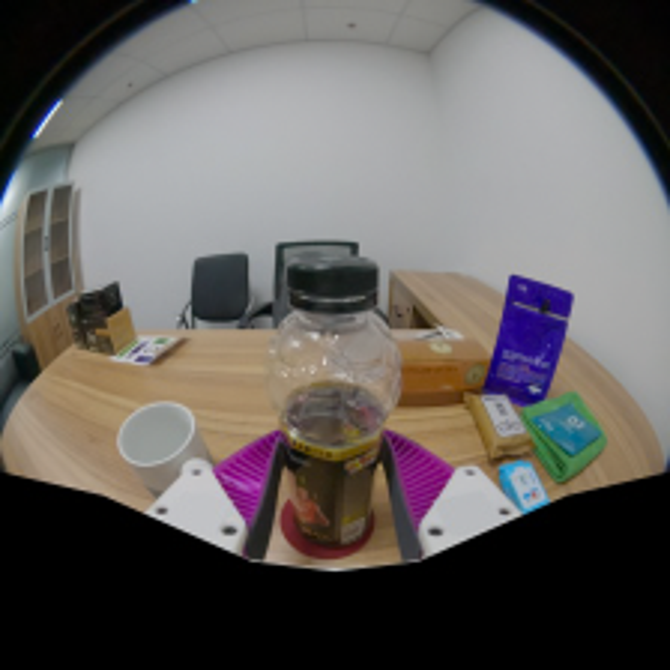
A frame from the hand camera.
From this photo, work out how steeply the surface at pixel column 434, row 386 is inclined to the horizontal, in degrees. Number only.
86
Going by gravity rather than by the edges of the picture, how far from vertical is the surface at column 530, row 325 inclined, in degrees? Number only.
10
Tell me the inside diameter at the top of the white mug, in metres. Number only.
0.084
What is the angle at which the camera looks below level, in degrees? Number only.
25
